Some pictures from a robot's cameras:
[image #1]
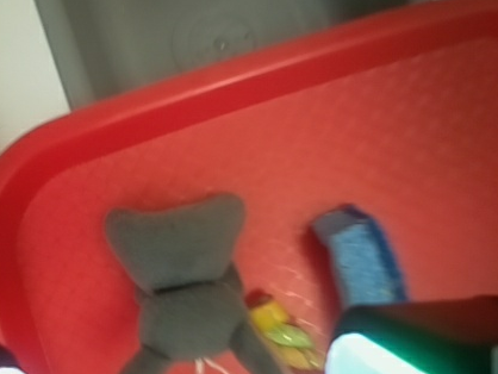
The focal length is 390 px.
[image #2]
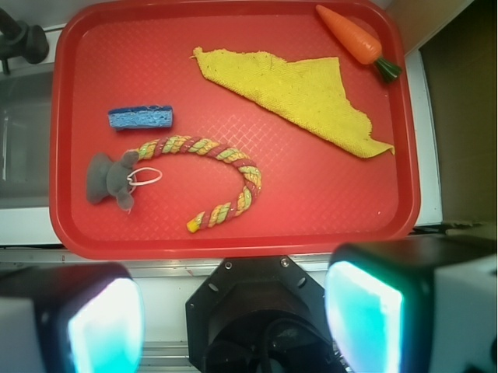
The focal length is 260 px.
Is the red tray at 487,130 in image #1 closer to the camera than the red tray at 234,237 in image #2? yes
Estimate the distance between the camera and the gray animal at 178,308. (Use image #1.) about 4.6 in
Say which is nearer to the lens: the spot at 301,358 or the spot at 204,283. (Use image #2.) the spot at 301,358
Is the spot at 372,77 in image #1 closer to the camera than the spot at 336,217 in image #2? yes
